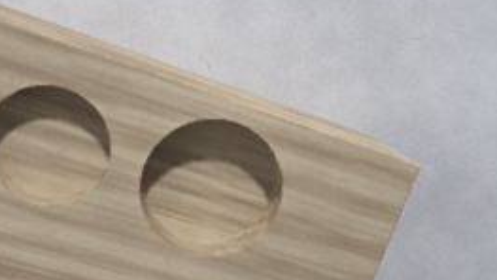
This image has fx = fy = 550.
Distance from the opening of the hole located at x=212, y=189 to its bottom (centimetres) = 1.2
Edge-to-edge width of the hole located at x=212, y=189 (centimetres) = 3.9
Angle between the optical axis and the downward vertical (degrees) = 14
